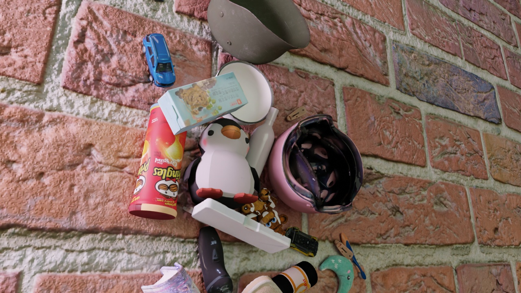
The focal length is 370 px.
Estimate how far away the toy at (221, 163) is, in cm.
77.3
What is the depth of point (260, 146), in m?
0.808
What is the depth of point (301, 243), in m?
0.876
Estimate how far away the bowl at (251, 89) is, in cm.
87.3
